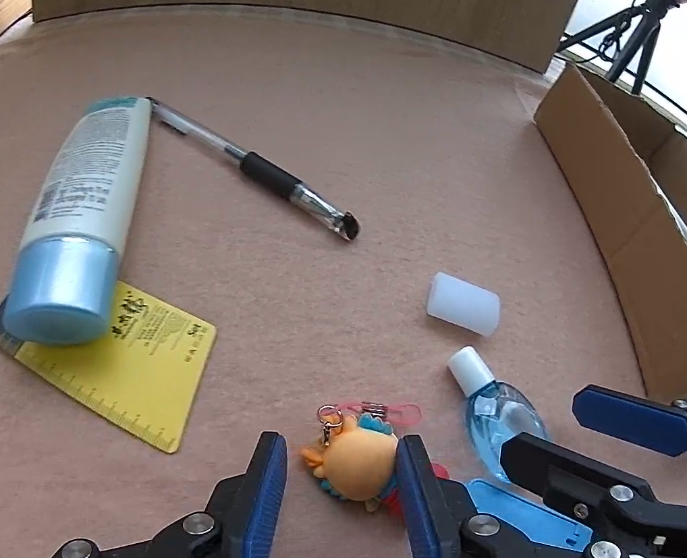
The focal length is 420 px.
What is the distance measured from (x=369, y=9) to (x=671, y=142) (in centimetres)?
31.9

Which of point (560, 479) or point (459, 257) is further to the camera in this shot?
point (459, 257)

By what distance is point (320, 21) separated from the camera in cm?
32.3

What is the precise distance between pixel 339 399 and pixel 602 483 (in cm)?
9.5

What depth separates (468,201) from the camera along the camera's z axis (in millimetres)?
223

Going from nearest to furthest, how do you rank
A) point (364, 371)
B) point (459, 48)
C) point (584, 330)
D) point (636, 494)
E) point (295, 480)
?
1. point (636, 494)
2. point (295, 480)
3. point (364, 371)
4. point (584, 330)
5. point (459, 48)

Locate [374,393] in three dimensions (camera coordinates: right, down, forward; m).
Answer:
(0.012, 0.042, 0.150)

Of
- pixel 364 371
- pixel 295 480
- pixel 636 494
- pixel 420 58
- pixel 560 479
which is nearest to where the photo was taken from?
pixel 636 494

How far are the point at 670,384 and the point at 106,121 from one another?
315 millimetres

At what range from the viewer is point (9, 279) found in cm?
13.7

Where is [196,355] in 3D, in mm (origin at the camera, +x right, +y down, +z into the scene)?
(-53, 27, 141)

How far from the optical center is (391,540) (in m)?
0.121

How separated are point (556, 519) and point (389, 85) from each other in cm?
27.9

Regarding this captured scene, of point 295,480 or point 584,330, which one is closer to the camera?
point 295,480

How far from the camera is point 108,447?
11.6cm

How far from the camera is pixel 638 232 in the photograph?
197 mm

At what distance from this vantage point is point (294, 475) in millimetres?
127

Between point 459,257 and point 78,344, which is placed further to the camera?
point 459,257

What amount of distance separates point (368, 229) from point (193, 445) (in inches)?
4.76

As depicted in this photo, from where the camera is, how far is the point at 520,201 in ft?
0.778

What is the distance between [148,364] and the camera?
5.30 inches

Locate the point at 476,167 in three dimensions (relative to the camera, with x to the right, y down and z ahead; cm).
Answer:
(8.1, -7.1, 24.3)

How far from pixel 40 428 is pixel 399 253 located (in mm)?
167
